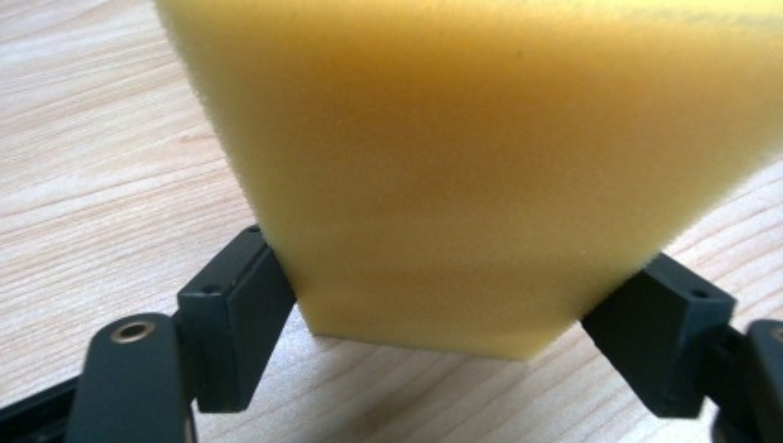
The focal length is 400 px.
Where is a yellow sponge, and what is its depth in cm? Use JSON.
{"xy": [479, 144], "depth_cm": 4.4}
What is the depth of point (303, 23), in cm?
3.4
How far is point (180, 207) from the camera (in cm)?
15.1
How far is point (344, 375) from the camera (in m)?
0.12
